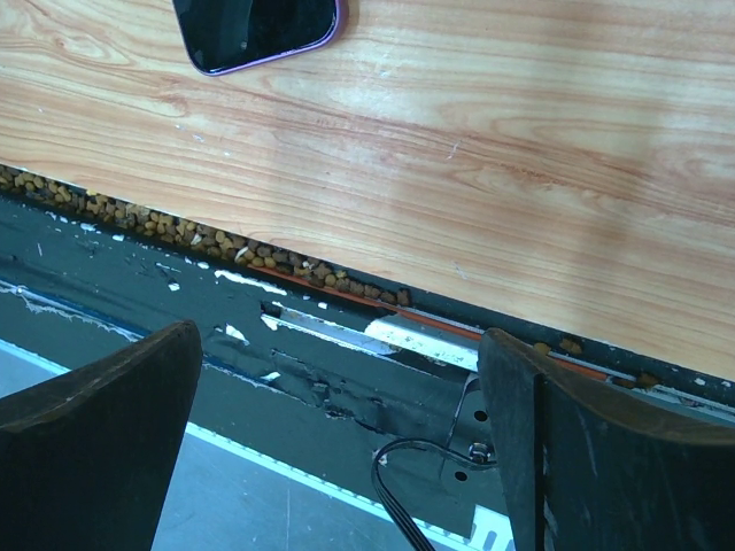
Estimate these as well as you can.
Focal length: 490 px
Not the pixel distance, the real one: how far is the surface at (x=49, y=199) from the surface at (x=325, y=258)?
A. 65 millimeters
B. 115 millimeters
C. 202 millimeters
C.
distance camera the surface at (x=6, y=330)
A. 171 millimeters
B. 349 millimeters
C. 713 millimeters
B.
which of the surface at (x=346, y=134) and the surface at (x=455, y=451) does the camera see from farther away
A. the surface at (x=455, y=451)
B. the surface at (x=346, y=134)
A.
How far is the surface at (x=30, y=437) from where the picture was taken?
A. 16 millimeters
B. 7 millimeters
C. 34 millimeters
D. 72 millimeters
D.
Is the surface at (x=447, y=336) at less than 100 millimeters from the camera?
A. Yes
B. No
B.
Compute the norm of the vector from the surface at (x=447, y=336) to the surface at (x=455, y=451).
A. 28 millimeters
B. 60 millimeters
C. 271 millimeters
D. 128 millimeters
B.
